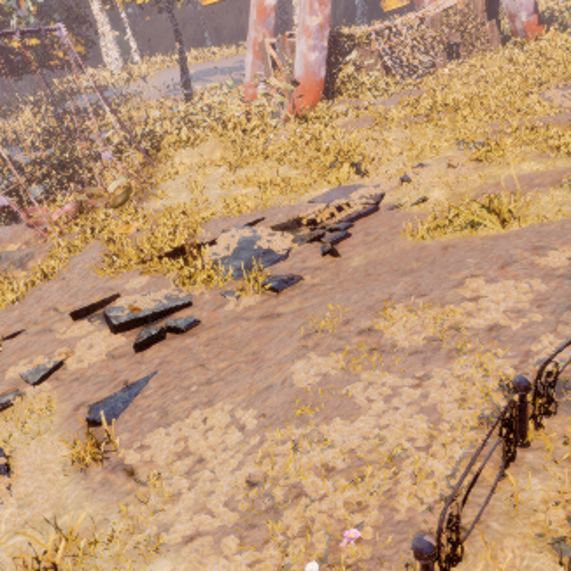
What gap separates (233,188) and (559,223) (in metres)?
12.2

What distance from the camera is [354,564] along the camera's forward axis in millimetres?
4181

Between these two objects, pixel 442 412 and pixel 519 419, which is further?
pixel 442 412

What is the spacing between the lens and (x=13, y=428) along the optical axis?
803 cm

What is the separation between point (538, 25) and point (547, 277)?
105 ft

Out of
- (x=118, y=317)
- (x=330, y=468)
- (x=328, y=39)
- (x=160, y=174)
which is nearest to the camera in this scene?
(x=330, y=468)

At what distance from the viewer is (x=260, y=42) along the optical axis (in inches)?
1394

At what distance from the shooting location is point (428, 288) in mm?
8591

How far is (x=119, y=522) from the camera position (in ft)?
18.2

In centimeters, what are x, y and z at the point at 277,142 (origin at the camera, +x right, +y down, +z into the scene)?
(-33, -548, 2341)

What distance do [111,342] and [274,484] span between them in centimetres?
581

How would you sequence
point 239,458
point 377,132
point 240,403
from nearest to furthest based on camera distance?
1. point 239,458
2. point 240,403
3. point 377,132

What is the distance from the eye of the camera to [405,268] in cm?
1038

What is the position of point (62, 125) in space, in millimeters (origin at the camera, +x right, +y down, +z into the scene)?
(-17748, -12303, 46700)

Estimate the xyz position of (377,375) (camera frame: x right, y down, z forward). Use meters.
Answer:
(1.09, 1.10, 6.57)

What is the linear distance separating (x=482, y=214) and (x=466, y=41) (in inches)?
1129

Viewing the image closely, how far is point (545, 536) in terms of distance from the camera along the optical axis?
4074mm

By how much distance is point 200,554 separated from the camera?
4551 mm

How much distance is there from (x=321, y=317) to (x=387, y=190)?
8067 millimetres

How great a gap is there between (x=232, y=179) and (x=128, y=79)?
49415mm

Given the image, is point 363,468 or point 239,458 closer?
point 363,468

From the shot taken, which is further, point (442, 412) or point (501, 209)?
point (501, 209)

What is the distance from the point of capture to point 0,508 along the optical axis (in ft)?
20.6
